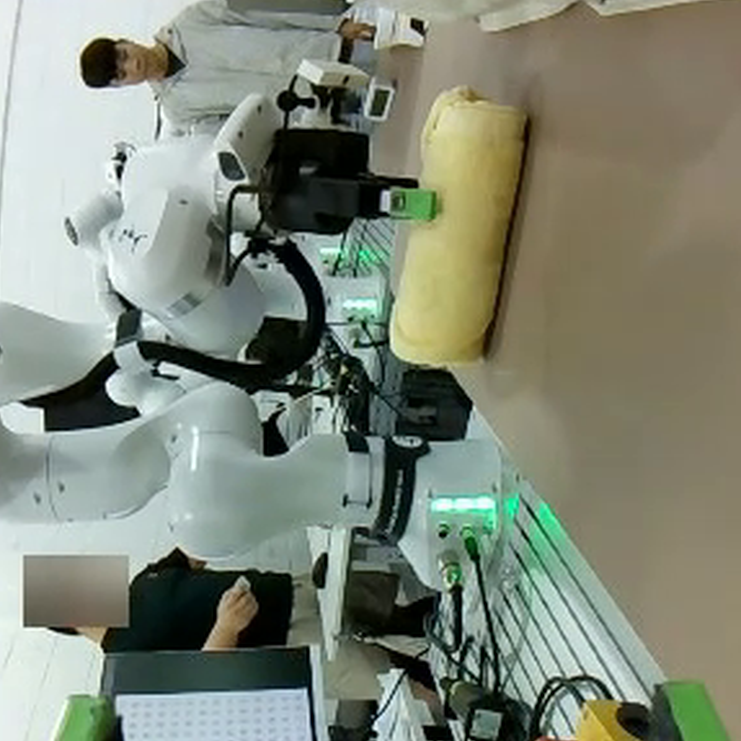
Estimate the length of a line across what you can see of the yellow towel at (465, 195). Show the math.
Physical size ≈ 21.3 cm
Edge pixels: (438, 365), (482, 97)
Size in pixels = √((482 - 438)² + (365 - 97)²) = 272 px
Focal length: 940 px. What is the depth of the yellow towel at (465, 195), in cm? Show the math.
Distance = focal length × physical size / size in pixels = 940 × 21.3 / 272 = 73.6 cm
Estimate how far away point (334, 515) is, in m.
1.10
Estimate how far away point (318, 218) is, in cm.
76.8
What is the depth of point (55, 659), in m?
3.48
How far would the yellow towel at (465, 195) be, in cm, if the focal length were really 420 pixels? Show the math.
Distance = focal length × physical size / size in pixels = 420 × 21.3 / 272 = 32.9 cm
